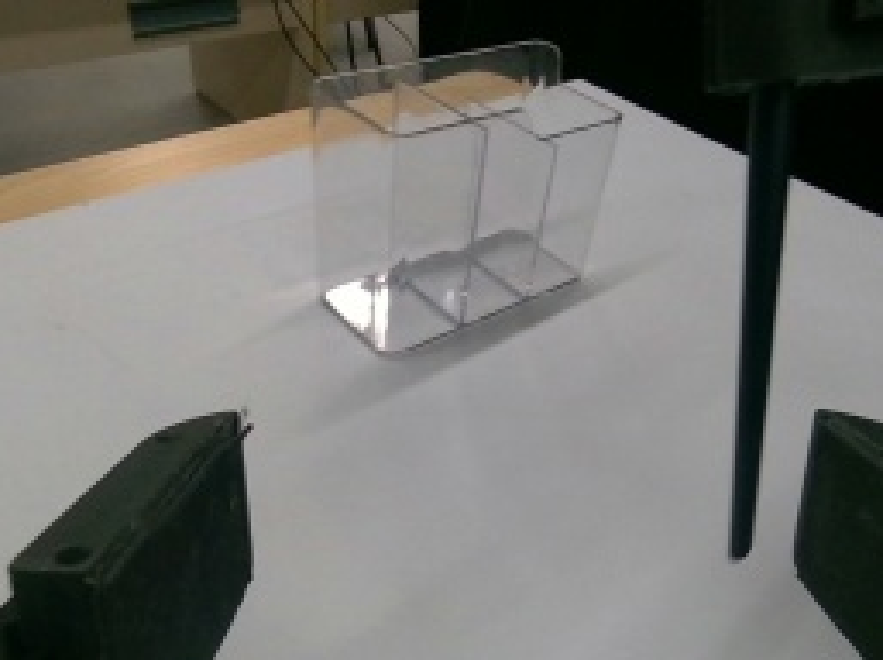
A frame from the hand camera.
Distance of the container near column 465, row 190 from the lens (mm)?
around 292 millimetres
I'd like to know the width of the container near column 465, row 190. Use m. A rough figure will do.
around 0.13 metres
